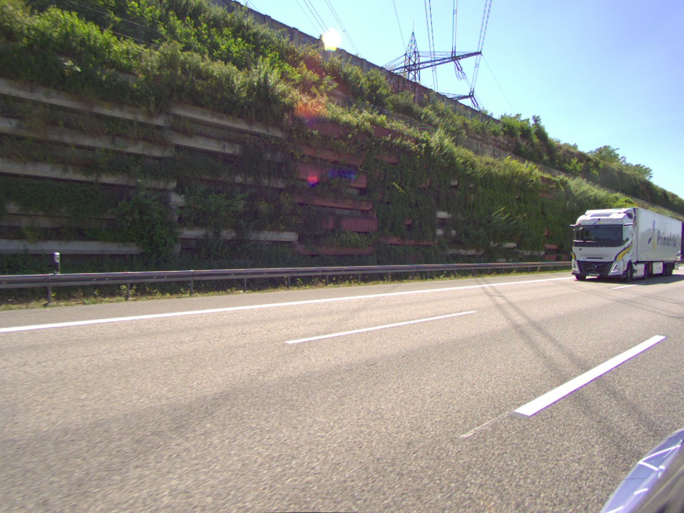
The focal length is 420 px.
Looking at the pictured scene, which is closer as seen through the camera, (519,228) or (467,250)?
(467,250)

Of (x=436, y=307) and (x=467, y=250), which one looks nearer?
(x=436, y=307)

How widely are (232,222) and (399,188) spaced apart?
12.2m

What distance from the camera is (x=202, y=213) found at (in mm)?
16985

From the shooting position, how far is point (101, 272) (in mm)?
11268

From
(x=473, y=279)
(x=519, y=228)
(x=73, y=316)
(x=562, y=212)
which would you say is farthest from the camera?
(x=562, y=212)

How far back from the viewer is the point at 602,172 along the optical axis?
232 ft

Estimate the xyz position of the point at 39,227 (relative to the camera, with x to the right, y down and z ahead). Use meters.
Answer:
(-9.44, -0.87, 12.62)

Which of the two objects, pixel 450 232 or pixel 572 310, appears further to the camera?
pixel 450 232

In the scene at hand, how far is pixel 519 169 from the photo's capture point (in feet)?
126

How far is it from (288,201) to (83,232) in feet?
28.3

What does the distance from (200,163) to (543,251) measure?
111ft

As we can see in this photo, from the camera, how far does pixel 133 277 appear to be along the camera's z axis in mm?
11920

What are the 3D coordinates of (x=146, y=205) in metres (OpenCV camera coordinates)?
(-7.02, -1.75, 14.72)

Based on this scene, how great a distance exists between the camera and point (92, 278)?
36.6 feet

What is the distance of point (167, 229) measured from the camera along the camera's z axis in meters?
15.3

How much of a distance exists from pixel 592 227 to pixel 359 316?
71.3 feet

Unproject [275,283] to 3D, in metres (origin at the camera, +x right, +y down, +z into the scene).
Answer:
(-2.81, 1.08, 17.66)

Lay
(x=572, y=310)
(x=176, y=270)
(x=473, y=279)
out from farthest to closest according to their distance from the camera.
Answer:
(x=473, y=279), (x=176, y=270), (x=572, y=310)

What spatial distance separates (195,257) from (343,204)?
367 inches

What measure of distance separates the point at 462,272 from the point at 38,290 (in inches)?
876

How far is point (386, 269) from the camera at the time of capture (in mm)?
19855

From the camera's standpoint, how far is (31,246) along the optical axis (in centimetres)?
1270
